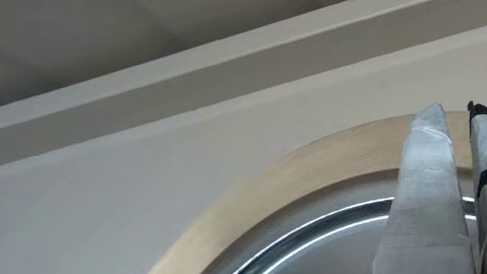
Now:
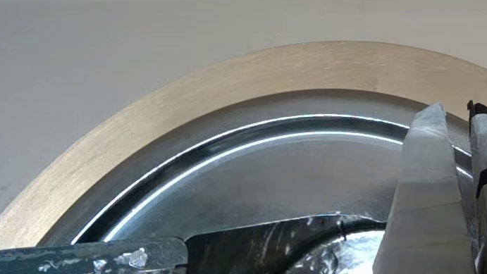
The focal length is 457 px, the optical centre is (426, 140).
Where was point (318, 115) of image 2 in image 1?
[362, 203]
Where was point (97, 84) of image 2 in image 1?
[154, 217]
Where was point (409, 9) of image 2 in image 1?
[429, 73]
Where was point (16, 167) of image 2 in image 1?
out of view
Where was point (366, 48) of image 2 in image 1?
[396, 124]
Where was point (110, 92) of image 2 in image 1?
[166, 222]
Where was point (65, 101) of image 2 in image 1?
[128, 239]
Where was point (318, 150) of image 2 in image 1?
[370, 238]
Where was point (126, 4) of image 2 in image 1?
[168, 134]
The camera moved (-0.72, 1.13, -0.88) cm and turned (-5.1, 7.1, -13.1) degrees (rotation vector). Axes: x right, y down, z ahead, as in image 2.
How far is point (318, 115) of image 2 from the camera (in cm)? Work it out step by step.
Match in image 1: (362, 203)
Lens distortion: small
With the camera's turn undone = (362, 203) rotated by (5.1, -7.1, 13.1) degrees = (296, 140)
Parallax in y = 140 − 115 = 25 px
Pixels from centre = 140 − 140 = 0 px
Depth = (focal length × move down − pixels from centre × move ahead) / parallax = (457 × 1.13 − 0 × (-0.88)) / 25 = (516.41 − 0) / 25 = 516.41 / 25 = 20.7 cm
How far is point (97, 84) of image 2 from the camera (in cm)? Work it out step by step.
Match in image 1: (154, 217)
Lens distortion: small
With the camera's turn undone = (154, 217) rotated by (5.1, -7.1, 13.1) degrees = (66, 105)
Parallax in x = 66 − 97 = -31 px
Pixels from centre = 66 − 426 = -360 px
Depth = (focal length × move right − pixels from centre × move ahead) / parallax = (457 × (-0.72) − (-360) × (-0.88)) / (-31) = (-329.04 − 316.8) / (-31) = -645.84 / (-31) = 20.8 cm
